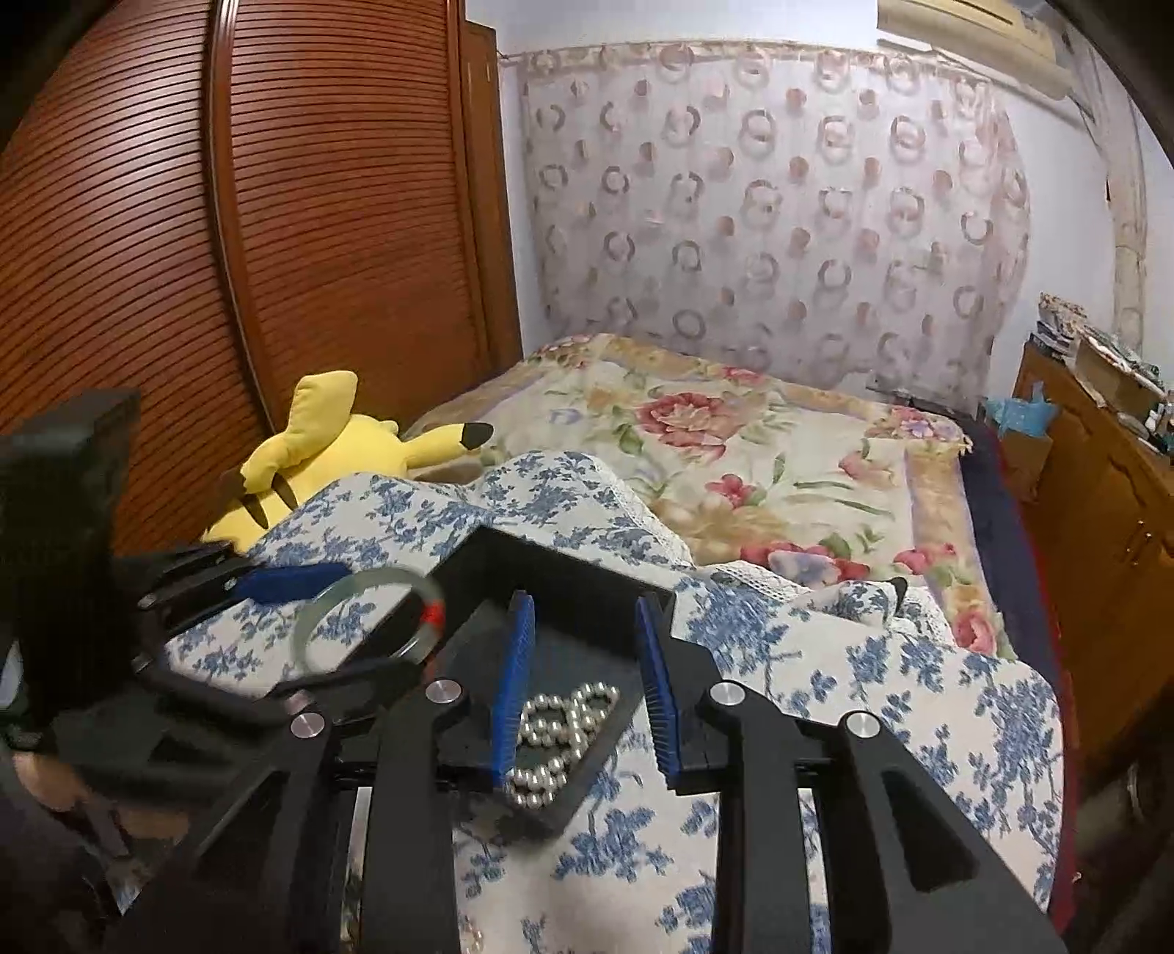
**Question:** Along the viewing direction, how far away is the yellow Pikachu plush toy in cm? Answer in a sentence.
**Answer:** From the look of it, the yellow Pikachu plush toy is 61.6 centimetres from the camera.

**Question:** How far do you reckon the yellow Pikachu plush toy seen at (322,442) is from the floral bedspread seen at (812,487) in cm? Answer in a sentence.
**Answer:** The real-world distance between the yellow Pikachu plush toy seen at (322,442) and the floral bedspread seen at (812,487) is approximately 89.5 centimetres.

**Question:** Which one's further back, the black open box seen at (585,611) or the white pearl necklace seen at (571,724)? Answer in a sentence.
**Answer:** Out of the black open box seen at (585,611) and the white pearl necklace seen at (571,724), the one further from the camera is the black open box.

